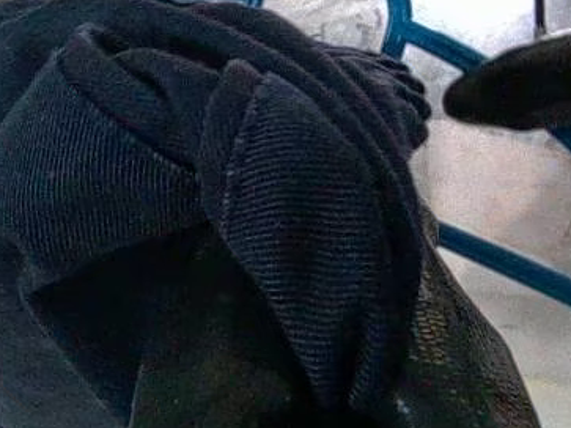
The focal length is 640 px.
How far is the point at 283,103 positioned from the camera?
6.3 cm

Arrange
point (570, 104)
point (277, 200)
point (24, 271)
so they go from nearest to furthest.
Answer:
1. point (277, 200)
2. point (24, 271)
3. point (570, 104)

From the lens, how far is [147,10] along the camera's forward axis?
0.09 m

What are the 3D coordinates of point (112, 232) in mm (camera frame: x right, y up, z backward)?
(-21, -2, -76)

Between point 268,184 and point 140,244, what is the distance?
0.02 m

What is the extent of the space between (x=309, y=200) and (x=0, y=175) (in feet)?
0.14

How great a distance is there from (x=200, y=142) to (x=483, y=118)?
0.19 m

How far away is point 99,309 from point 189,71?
3.2 centimetres

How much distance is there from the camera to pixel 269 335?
62 mm

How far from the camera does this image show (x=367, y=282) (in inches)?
2.37

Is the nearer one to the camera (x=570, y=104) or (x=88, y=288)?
(x=88, y=288)

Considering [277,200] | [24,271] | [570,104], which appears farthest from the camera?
[570,104]

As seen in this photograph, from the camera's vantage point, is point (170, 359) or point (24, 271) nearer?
point (170, 359)

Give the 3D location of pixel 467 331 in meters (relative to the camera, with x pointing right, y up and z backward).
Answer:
(0.018, -0.011, -0.064)

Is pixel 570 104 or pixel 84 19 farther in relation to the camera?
pixel 570 104

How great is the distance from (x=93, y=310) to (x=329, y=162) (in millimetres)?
39

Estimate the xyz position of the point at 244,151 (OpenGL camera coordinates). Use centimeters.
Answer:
(-0.4, 0.6, -6.2)

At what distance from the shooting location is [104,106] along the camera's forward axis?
2.98 inches

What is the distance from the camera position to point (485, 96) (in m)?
0.23

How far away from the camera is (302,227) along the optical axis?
60mm

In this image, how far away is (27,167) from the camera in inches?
3.04

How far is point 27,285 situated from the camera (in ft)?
0.27

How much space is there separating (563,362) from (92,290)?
3.088 ft
